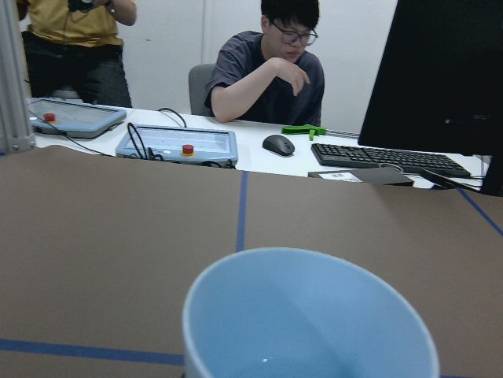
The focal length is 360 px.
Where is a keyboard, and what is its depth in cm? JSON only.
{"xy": [328, 153], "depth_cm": 102.5}
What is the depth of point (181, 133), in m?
1.009
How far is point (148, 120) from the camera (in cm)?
114.9
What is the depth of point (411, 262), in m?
0.453
